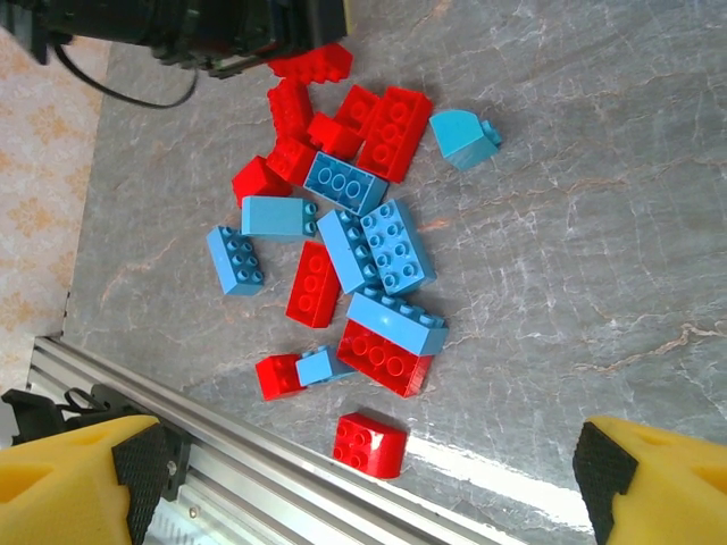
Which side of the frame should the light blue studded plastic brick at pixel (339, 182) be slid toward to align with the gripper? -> right
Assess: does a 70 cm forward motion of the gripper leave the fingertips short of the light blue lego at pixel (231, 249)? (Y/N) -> N
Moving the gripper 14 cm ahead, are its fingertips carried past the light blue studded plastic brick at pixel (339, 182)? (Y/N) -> N
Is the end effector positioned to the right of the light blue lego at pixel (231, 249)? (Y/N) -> Y
